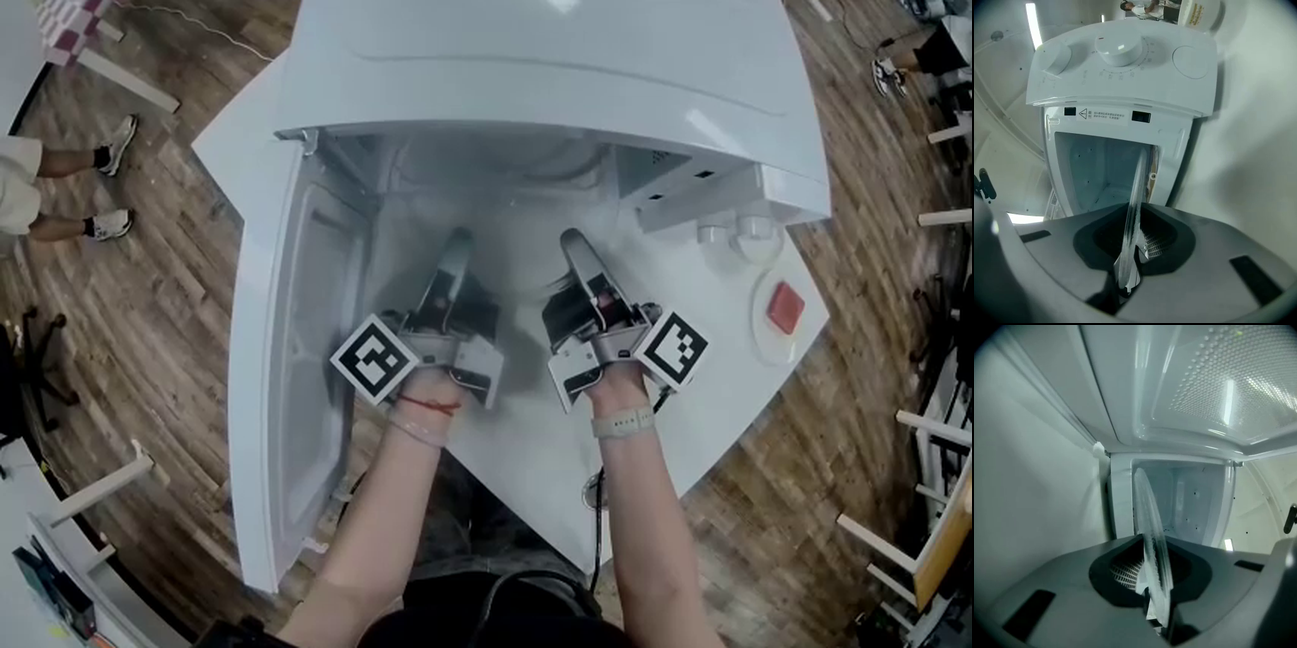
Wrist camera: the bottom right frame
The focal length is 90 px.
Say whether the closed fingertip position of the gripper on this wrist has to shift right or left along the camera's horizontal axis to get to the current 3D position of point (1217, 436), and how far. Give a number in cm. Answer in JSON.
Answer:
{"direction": "right", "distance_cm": 5.9}

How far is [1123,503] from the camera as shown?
0.14 m

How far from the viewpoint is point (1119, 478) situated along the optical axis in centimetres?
13.0

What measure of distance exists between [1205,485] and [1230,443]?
141 mm

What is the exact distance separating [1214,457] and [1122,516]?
0.17 metres

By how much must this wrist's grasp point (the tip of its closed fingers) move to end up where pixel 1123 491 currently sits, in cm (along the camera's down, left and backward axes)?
(-4.8, 3.9, -2.6)

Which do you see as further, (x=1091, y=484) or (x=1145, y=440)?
(x=1091, y=484)

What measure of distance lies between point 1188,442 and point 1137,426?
0.05 meters

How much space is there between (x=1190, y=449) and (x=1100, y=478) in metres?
0.13

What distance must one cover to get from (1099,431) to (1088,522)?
100mm

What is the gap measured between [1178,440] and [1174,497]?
0.34 metres

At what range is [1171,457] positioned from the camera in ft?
0.41

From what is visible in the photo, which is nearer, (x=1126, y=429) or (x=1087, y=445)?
(x=1126, y=429)

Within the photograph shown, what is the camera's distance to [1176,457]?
12.4cm

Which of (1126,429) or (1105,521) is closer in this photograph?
(1126,429)

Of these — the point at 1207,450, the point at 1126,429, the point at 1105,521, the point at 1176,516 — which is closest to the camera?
the point at 1126,429

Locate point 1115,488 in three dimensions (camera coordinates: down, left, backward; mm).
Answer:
(2, 29, -132)

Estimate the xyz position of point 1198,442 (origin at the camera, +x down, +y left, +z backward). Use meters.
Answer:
(-0.046, -0.063, -0.078)

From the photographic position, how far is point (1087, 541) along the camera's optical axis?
0.10 m

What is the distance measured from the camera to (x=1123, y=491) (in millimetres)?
133

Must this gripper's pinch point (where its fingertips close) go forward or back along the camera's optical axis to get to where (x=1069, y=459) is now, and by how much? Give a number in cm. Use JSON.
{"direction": "back", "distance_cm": 3.4}

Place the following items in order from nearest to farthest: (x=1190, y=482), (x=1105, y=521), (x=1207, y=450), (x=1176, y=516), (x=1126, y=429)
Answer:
(x=1126, y=429) → (x=1207, y=450) → (x=1105, y=521) → (x=1190, y=482) → (x=1176, y=516)

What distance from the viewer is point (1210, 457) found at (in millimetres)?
118

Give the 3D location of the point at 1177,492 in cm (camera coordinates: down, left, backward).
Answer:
(2.5, -17.3, -36.1)

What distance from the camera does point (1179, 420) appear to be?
0.06 m

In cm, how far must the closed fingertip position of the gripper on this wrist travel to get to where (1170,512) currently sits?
32.7

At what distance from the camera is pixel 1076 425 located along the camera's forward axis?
0.05m
